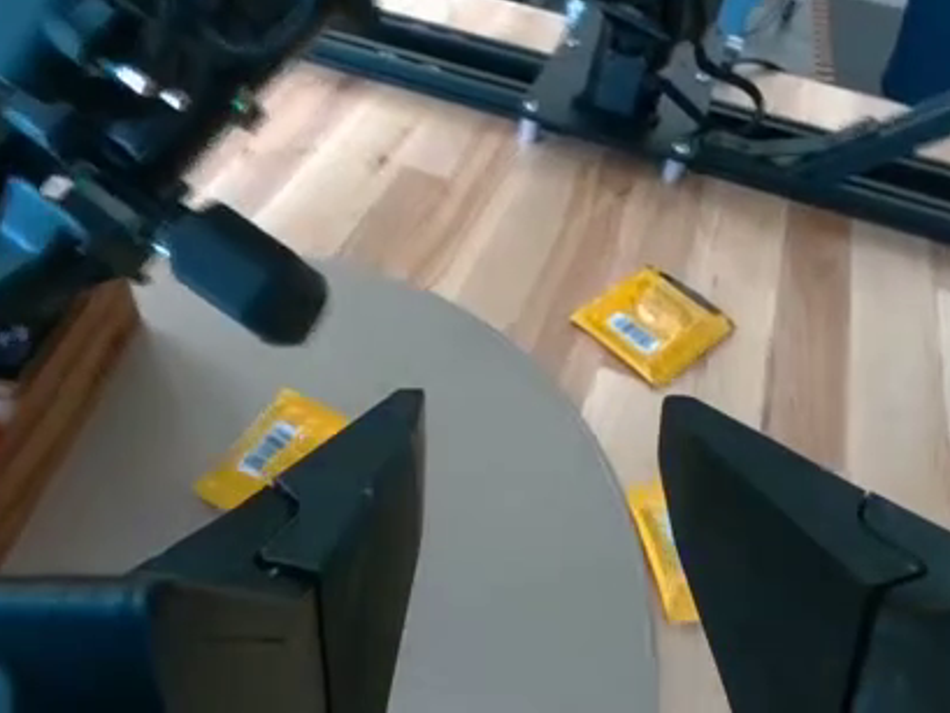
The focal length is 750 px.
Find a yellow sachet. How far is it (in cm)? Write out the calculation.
Location: (296, 423)
Endpoints: (216, 504), (318, 402)
Size in the image = sqrt((318 - 216)^2 + (504 - 402)^2) = 144 px
Real size: about 6.5 cm
Distance from the camera = focal length * real size / size in the image = 750 * 6.5 / 144 = 33.9 cm
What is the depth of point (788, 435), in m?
0.39
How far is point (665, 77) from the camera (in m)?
0.54
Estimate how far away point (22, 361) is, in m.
0.31
